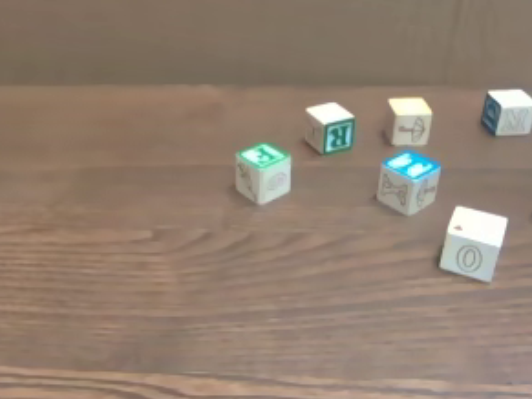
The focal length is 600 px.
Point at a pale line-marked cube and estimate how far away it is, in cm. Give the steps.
Pixel: (476, 233)
Opposite edges: (465, 276), (481, 212)
Apparent size = √((481 - 465)² + (276 - 212)²) = 66 px
Actual size ≈ 3.9 cm
Distance from the camera = focal length × actual size / apparent size = 600 × 3.9 / 66 = 35.5 cm
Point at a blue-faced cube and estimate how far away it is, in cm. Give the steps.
Pixel: (410, 171)
Opposite edges: (400, 213), (415, 154)
Apparent size = √((415 - 400)² + (213 - 154)²) = 61 px
Actual size ≈ 4.2 cm
Distance from the camera = focal length × actual size / apparent size = 600 × 4.2 / 61 = 41.3 cm
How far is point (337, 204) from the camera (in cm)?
42.6
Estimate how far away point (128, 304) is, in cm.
34.5
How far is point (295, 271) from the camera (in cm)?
36.5
